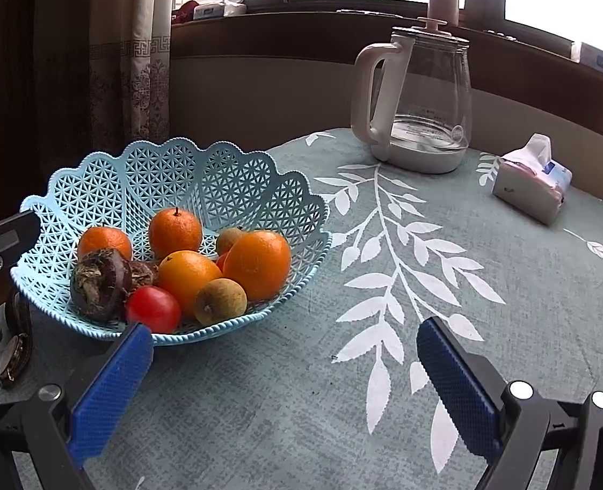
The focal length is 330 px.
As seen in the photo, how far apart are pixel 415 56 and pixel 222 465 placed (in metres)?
0.443

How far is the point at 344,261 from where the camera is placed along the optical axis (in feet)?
0.839

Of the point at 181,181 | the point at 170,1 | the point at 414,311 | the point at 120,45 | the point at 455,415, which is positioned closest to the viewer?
the point at 455,415

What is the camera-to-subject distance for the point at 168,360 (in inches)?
6.67

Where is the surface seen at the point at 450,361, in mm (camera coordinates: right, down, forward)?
(45, 36, 89)

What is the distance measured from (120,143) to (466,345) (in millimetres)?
1099

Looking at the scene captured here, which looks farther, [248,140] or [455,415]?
[248,140]

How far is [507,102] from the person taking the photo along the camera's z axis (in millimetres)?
491

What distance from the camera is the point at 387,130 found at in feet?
1.316

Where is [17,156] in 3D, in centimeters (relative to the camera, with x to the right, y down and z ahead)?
(-131.6, -39.5, 107.4)

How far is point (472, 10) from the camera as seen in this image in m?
0.530

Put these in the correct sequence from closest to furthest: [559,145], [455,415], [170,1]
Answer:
[455,415], [559,145], [170,1]

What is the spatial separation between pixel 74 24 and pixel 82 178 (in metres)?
1.144

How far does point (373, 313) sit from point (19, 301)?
9.51 inches

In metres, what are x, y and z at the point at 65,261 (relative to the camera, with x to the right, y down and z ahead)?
(-0.166, 0.014, 0.191)

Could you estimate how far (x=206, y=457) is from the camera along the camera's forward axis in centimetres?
12.6

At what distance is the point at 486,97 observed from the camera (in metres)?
0.510

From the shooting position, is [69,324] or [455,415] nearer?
[455,415]

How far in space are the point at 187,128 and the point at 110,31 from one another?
423 mm

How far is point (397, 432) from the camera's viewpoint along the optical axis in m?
0.147

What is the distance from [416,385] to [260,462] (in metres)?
0.096

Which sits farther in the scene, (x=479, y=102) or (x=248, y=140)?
(x=248, y=140)

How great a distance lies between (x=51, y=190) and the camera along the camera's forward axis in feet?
0.653
